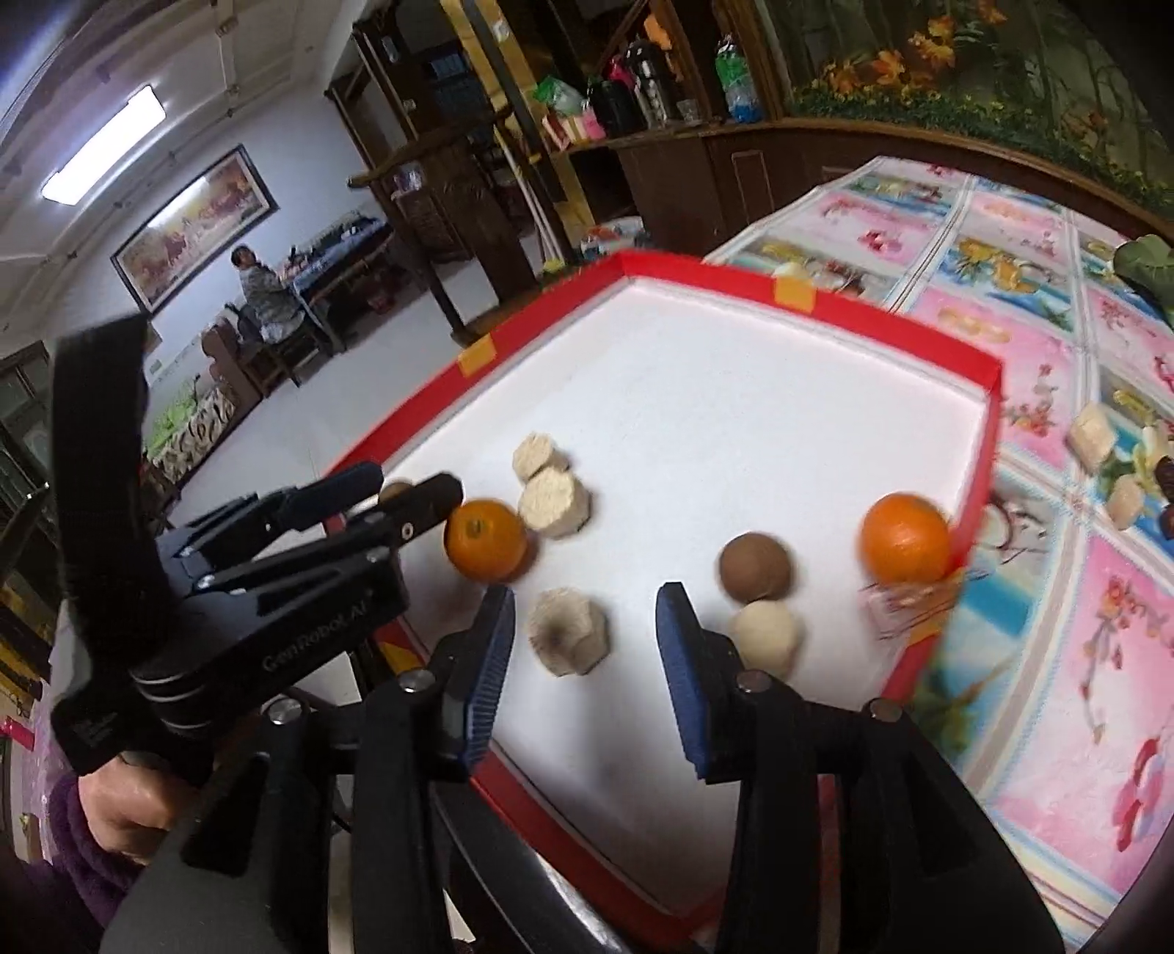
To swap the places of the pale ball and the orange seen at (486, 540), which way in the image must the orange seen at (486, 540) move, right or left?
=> Right
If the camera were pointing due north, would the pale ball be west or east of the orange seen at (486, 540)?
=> East
